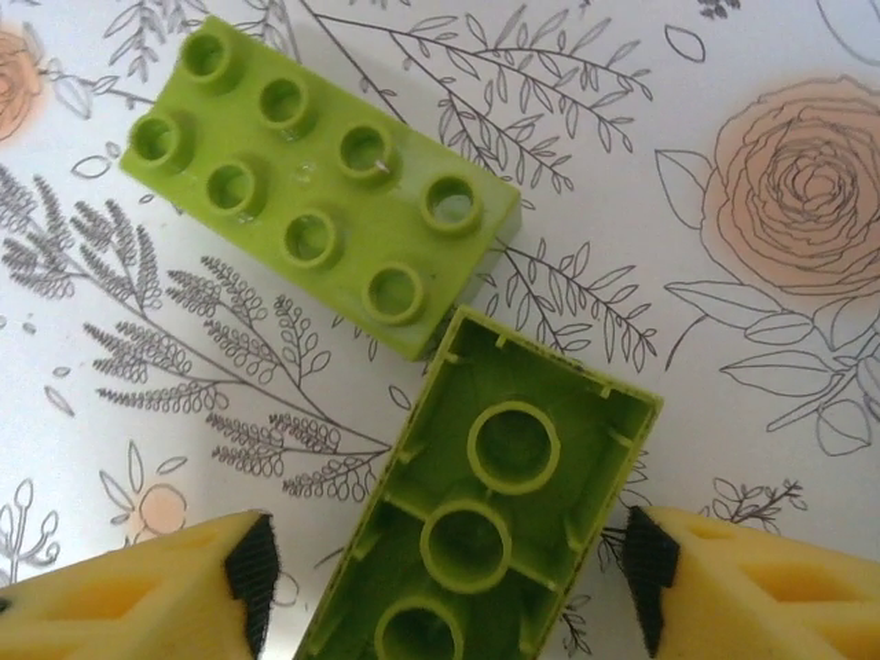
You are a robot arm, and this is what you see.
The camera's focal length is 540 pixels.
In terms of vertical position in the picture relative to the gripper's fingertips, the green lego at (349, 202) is further up.
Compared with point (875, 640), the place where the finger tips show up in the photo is higher.
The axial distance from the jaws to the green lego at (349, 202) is 0.7 inches.
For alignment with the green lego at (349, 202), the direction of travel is left.
